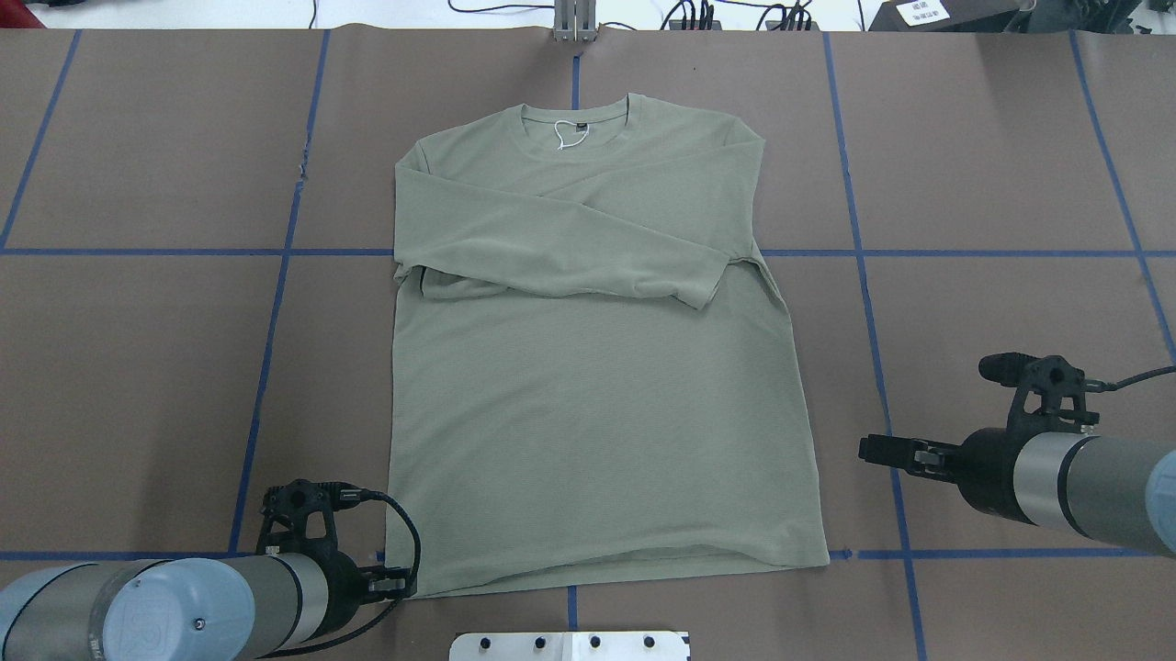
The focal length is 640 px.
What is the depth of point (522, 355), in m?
0.840
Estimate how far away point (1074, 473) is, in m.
0.450
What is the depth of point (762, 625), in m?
0.733
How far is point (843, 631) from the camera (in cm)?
73.3
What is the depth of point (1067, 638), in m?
0.735
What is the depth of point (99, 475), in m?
0.788
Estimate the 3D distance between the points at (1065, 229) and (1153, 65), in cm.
37.2
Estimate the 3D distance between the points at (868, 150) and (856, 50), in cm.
18.6
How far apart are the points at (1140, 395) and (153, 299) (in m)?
1.307
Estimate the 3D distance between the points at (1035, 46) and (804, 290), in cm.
60.2
